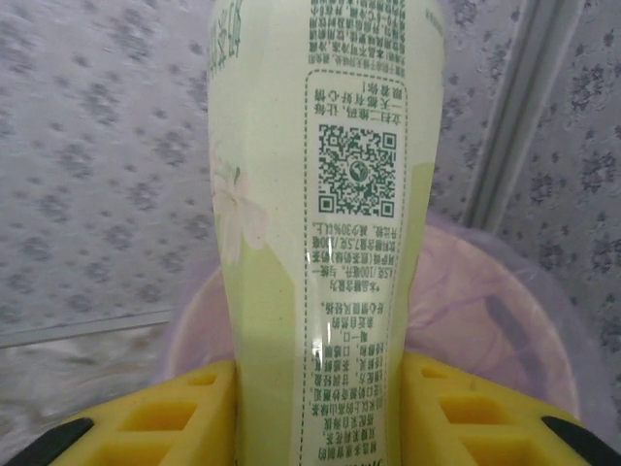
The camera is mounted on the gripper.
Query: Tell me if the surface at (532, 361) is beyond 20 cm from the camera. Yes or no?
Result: Yes
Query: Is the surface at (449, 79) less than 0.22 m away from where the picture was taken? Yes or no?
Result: No
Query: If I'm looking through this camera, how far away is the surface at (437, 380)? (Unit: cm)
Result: 7.7 cm
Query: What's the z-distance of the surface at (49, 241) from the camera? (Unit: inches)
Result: 20.8 in
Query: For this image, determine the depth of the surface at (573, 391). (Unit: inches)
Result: 8.8 in
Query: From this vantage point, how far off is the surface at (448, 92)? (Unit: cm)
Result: 46.6 cm
